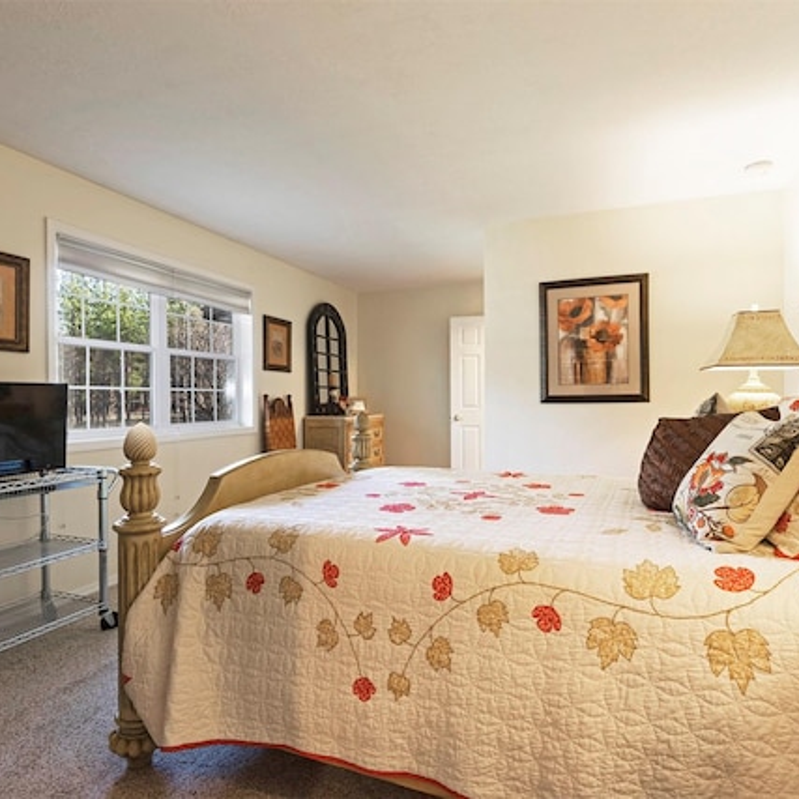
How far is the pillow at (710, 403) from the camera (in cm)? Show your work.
Opposite edges: (695, 410), (726, 410)
Real size ≈ 12.6 cm
Size in the image = 726 - 695 = 31 px
Focal length ≈ 560 px
Distance = focal length * real size / size in the image = 560 * 12.6 / 31 = 227.6 cm
